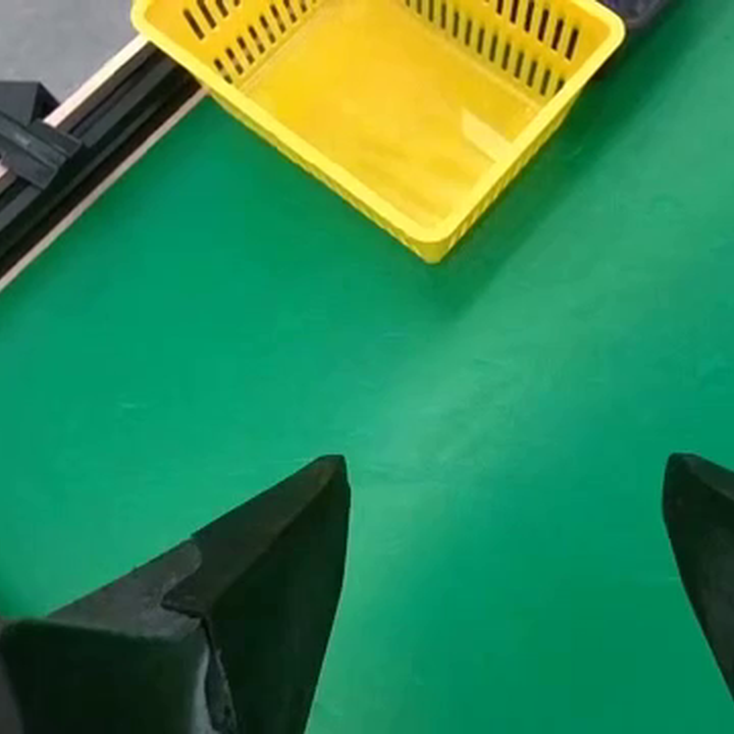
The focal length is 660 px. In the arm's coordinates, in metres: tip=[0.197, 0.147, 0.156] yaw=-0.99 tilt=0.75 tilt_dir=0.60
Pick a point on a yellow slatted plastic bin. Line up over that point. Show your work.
Yellow slatted plastic bin: pixel (406, 92)
Going straight down, the gripper lands at: (482, 578)
Gap right in the picture ≈ -0.027 m
Gap up in the picture ≈ 0.195 m
Picture right, in the arm's axes = (cos(yaw), sin(yaw)) = (cos(-0.99), sin(-0.99)) = (0.549, -0.836)
Picture up, in the arm's axes = (-sin(yaw), cos(yaw)) = (0.836, 0.549)
Move = gap right · picture right + gap up · picture up = -0.027 · (0.549, -0.836) + 0.195 · (0.836, 0.549) = (0.148, 0.130) m
New position = tip + move = (0.197, 0.147) + (0.148, 0.130) = (0.345, 0.277) m
Length of the move = √(0.148² + 0.130²) = 0.197 m
Lined up before the move (within 0.02 m)? 0.197 ≥ 0.02, so no
